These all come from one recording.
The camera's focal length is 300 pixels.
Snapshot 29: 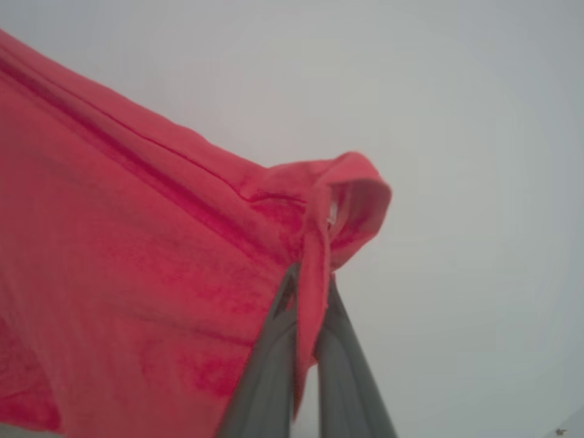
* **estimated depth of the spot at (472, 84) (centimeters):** 33.8
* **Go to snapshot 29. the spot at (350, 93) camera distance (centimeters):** 34.9
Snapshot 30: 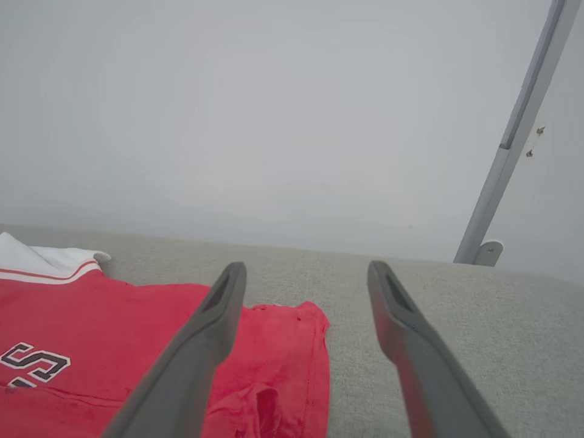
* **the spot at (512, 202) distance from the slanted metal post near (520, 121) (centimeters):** 17.5
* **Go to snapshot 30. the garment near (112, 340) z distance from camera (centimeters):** 27.9
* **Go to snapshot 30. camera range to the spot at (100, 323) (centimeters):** 29.6
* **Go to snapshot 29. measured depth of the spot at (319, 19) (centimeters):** 33.1
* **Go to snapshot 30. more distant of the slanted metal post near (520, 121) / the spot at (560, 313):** slanted metal post near (520, 121)
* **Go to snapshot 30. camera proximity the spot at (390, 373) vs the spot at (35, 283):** spot at (390, 373)
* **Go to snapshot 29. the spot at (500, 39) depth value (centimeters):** 32.9
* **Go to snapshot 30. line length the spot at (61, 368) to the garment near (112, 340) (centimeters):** 4.3
